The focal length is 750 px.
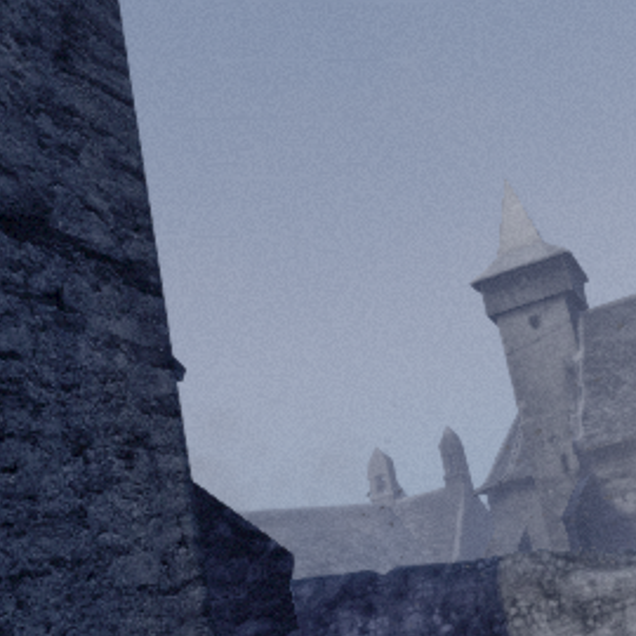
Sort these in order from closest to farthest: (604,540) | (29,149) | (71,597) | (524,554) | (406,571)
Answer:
(71,597), (29,149), (524,554), (406,571), (604,540)

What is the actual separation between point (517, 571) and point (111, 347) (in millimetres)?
6245

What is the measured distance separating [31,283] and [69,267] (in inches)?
10.7

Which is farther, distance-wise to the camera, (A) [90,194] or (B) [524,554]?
(B) [524,554]

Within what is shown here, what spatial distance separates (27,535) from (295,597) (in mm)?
7425

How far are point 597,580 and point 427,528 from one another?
4250 cm

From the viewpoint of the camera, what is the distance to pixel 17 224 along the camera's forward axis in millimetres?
3972

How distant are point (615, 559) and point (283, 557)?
389 cm

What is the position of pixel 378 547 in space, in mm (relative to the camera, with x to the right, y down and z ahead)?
(3721, 13519, 43566)

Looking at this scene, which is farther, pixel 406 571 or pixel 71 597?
pixel 406 571

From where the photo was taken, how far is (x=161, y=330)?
15.0ft

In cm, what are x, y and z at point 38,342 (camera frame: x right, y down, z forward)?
(-122, 13, 383)

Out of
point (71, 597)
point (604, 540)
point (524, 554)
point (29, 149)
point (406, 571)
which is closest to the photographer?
point (71, 597)

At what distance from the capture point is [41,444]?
3639mm

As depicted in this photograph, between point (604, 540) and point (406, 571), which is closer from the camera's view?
point (406, 571)

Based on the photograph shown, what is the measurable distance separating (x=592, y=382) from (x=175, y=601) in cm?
2620

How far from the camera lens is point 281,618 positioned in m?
7.22

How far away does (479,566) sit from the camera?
9.05 m

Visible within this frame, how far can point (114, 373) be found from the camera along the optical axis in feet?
13.6

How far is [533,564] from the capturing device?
8528mm

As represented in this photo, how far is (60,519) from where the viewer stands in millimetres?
3578

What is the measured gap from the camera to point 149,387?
4.33 metres

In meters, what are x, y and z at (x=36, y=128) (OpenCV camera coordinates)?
(-1.35, -0.94, 4.30)
